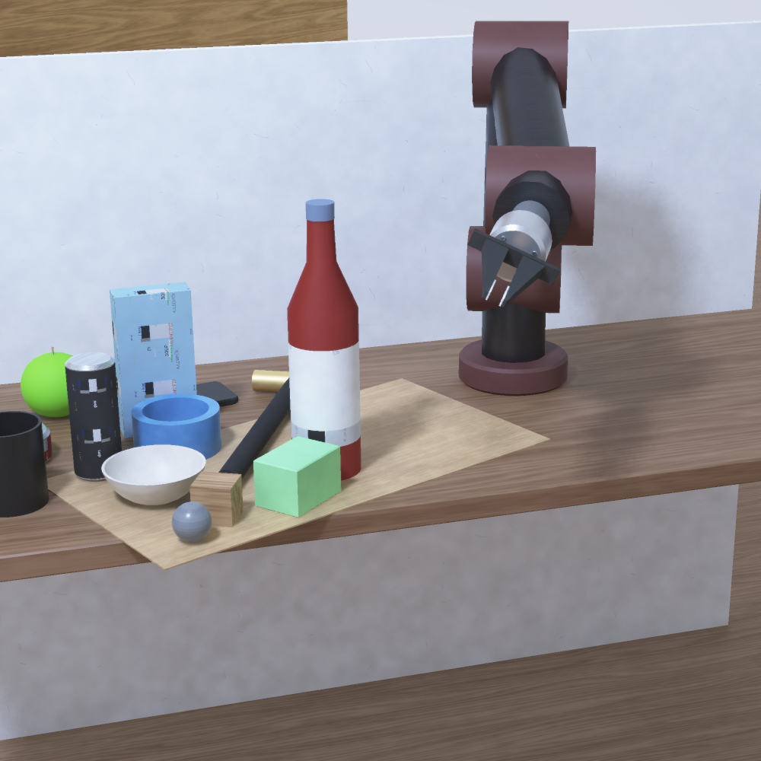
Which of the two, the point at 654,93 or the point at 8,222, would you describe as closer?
the point at 8,222

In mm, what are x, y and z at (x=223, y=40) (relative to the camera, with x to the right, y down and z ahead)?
(-643, -1391, 6141)

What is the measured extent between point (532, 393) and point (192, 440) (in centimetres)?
45.0

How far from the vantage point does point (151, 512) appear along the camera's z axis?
1.560 metres

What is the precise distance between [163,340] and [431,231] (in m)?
0.589

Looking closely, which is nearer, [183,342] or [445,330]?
[183,342]

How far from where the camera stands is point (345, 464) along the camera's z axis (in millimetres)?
1628

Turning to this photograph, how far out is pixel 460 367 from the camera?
1922 mm

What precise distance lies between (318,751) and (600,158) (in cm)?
97.6

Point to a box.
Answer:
(151,345)

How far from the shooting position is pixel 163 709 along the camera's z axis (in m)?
2.331

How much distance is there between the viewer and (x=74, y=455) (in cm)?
163.4

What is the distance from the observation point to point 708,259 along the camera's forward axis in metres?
2.333

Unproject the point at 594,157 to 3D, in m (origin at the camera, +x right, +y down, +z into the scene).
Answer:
(0.228, -0.237, 1.598)

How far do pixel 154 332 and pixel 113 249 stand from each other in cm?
38.5

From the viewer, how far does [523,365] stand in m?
1.879

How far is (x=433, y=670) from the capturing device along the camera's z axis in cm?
244.3
